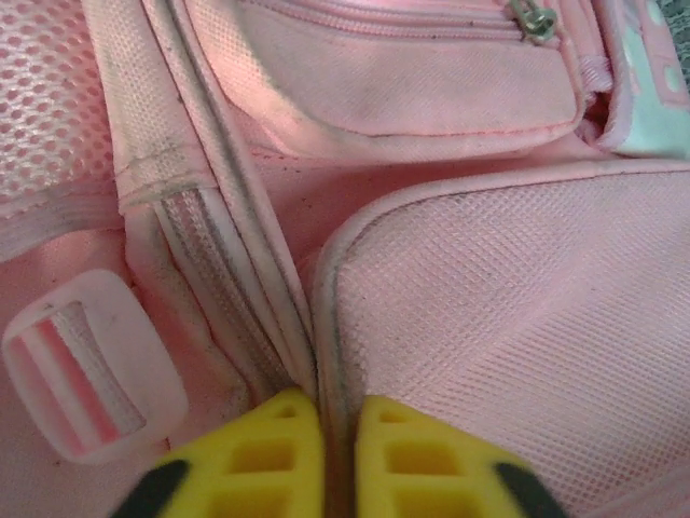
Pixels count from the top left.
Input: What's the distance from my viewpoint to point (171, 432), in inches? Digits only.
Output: 3.5
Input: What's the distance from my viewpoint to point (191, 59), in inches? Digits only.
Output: 3.2
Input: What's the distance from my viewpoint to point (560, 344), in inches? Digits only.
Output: 4.5
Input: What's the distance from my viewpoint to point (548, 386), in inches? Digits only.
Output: 4.4
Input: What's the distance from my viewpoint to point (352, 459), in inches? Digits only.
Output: 3.3
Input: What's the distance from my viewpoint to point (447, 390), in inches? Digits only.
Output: 3.8
